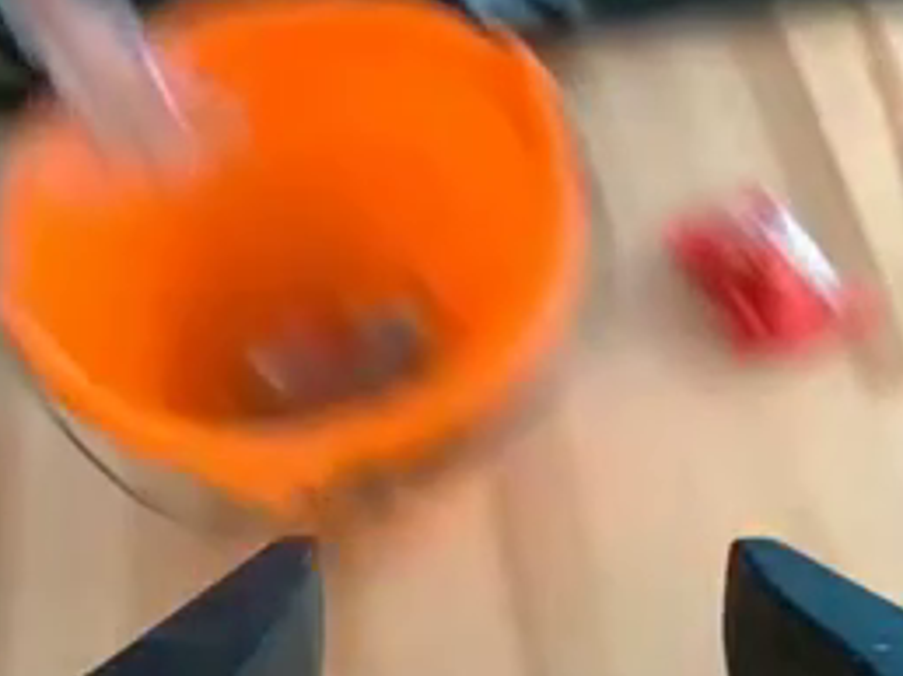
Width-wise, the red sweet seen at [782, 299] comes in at 1.9 in.
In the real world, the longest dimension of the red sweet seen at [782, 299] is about 2.6 in.
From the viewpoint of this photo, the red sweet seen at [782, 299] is 16.8 in away.
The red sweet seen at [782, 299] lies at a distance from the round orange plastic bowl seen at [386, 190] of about 6.0 in.
